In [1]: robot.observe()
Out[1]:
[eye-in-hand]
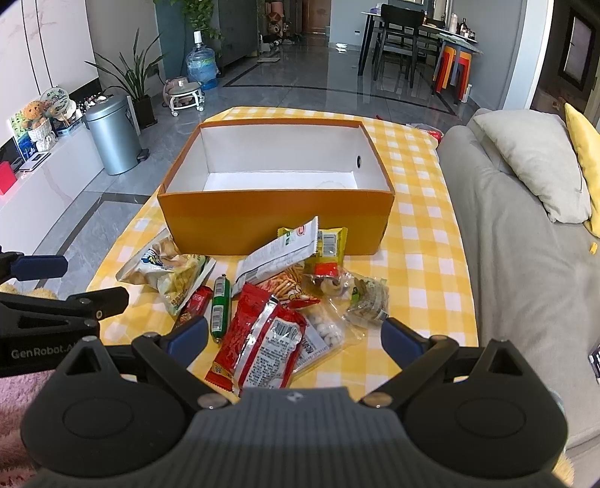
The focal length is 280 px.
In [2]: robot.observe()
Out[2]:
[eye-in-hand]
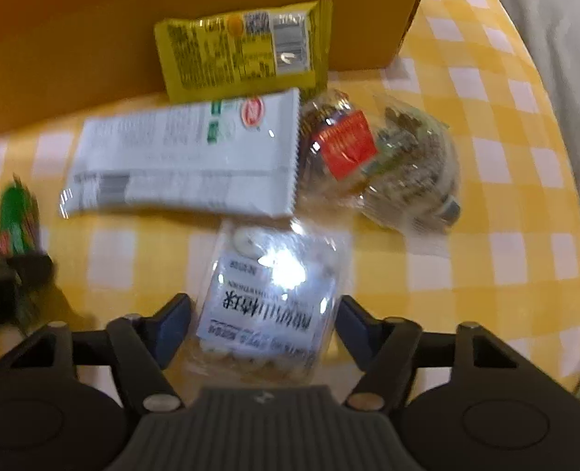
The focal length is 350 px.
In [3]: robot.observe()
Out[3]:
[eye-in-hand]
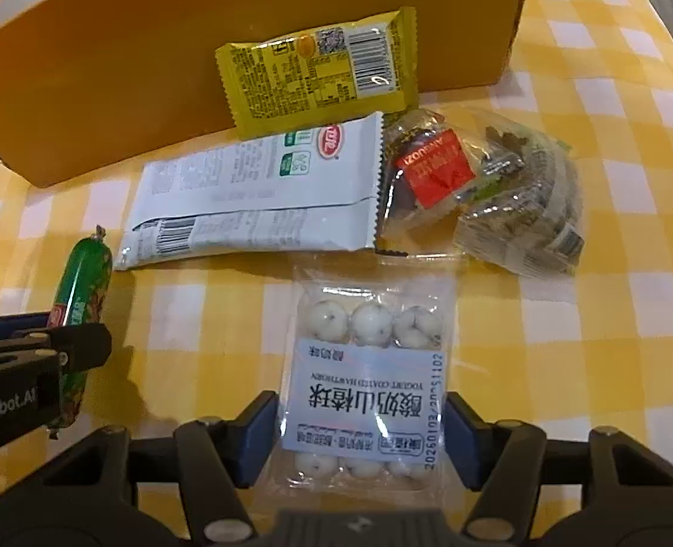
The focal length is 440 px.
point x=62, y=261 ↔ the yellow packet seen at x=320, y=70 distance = 17.1 cm
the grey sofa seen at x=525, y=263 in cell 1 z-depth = 43.9 cm
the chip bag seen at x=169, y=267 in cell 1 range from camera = 32.9 cm
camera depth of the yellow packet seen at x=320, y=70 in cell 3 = 18.3 cm
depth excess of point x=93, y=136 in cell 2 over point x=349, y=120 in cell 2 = 3.1 cm
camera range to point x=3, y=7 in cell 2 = 9.3 cm
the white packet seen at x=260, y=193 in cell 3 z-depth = 18.8 cm
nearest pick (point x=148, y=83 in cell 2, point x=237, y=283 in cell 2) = point x=237, y=283 in cell 2
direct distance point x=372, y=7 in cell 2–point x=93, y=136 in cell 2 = 17.7 cm
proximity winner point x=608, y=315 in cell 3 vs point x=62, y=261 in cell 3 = point x=608, y=315 in cell 3
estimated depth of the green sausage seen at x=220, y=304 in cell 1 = 32.9 cm
